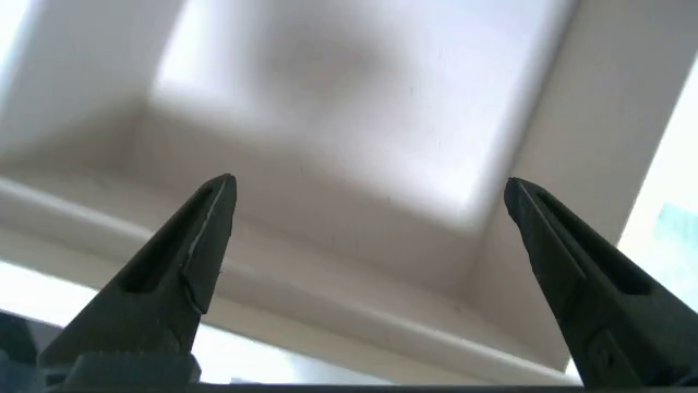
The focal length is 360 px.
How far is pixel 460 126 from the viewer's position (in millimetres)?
331

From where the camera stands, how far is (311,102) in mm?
315

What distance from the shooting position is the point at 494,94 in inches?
12.99

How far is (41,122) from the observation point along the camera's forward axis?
21.4cm

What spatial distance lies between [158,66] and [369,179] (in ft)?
0.66

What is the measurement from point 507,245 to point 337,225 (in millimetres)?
148

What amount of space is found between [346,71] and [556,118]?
0.593 feet

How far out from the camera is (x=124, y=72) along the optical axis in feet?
0.87

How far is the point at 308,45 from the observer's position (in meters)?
0.31

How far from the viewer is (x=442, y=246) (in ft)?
1.12

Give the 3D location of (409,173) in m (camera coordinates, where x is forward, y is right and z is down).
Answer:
(0.331, 0.057, -0.020)

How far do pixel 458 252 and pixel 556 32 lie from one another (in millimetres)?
219

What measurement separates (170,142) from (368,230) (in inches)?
7.43

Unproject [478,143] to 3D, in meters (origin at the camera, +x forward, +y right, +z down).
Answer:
(0.335, 0.122, -0.048)

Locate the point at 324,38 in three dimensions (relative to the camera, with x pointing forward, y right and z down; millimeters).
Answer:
(311, -20, -136)

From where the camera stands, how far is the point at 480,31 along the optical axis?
32.0 cm

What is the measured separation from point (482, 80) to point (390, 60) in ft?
0.28

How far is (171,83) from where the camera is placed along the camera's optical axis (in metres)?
0.30
